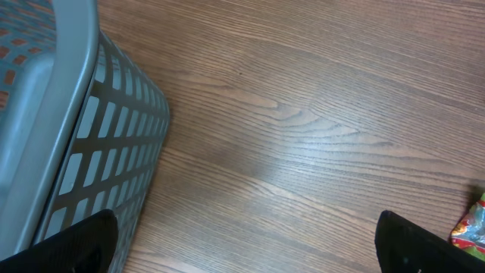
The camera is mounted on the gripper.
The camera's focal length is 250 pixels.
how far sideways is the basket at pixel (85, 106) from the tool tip left by 89 mm
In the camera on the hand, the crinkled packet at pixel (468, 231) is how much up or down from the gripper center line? down by 217 mm
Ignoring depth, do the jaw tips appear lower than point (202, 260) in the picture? no
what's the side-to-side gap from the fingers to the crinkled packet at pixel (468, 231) right by 339 mm
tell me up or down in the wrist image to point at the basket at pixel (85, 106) up
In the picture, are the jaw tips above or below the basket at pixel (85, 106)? below
